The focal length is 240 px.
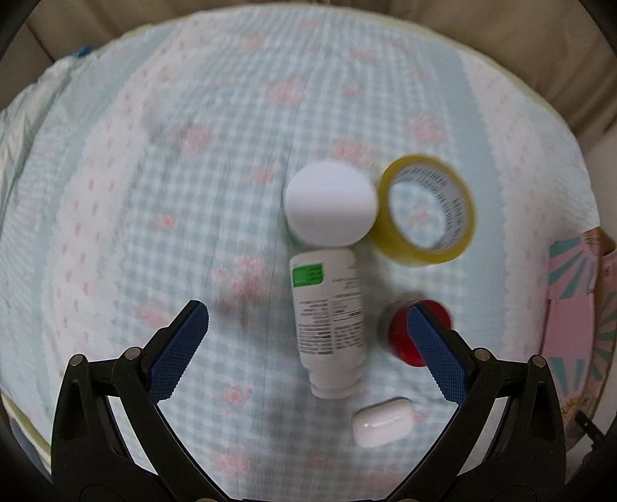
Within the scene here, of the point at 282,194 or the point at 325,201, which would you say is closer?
the point at 325,201

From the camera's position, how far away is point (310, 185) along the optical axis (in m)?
0.18

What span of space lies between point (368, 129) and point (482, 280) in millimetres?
205

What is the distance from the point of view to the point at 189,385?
171mm

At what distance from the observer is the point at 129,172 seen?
214 millimetres

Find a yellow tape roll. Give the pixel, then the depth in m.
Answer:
(426, 211), 0.217 m

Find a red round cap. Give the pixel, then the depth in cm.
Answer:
(401,336), 15.6 cm

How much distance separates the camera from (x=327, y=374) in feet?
0.48

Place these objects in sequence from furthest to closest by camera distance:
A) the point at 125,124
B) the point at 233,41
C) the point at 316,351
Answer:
the point at 233,41
the point at 125,124
the point at 316,351

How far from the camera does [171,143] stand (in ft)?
0.74

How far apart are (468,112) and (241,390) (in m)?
0.44

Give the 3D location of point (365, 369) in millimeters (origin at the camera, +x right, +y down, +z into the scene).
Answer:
(50, 114, 183)

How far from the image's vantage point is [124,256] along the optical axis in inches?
7.67

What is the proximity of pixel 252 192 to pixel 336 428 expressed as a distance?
23.6cm

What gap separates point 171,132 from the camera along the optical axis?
0.748 feet

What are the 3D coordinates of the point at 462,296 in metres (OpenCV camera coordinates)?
(0.156, 0.057, 0.199)

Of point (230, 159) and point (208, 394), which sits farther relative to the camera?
point (230, 159)

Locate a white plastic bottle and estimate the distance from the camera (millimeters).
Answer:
(330,317), 150 millimeters

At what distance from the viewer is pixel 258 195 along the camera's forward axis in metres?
0.21

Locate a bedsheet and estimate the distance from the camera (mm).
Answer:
[216, 162], 221 mm

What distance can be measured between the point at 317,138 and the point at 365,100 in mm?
87
